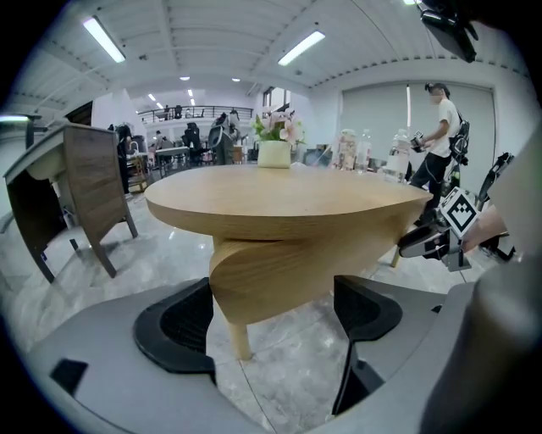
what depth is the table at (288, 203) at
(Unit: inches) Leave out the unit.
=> 3.4
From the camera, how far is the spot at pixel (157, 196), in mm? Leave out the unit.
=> 93
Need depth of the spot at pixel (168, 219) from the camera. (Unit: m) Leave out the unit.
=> 0.076
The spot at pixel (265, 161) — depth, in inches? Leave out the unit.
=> 13.5
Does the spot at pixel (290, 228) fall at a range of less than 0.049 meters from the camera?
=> no
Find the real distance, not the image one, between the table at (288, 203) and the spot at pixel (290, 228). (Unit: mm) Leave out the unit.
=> 22
